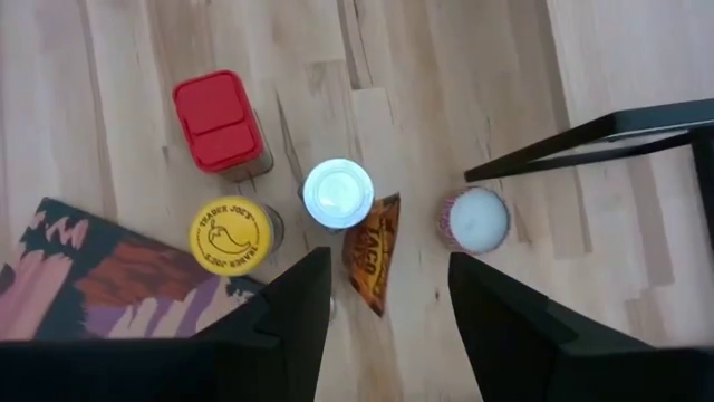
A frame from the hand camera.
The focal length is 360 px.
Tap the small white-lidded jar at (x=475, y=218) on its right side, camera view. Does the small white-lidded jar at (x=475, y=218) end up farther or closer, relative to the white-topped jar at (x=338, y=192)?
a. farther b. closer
b.

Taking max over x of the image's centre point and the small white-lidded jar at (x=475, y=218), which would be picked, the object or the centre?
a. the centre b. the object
b.

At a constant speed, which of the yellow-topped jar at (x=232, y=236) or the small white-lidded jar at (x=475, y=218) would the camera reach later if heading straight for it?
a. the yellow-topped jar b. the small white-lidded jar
b.

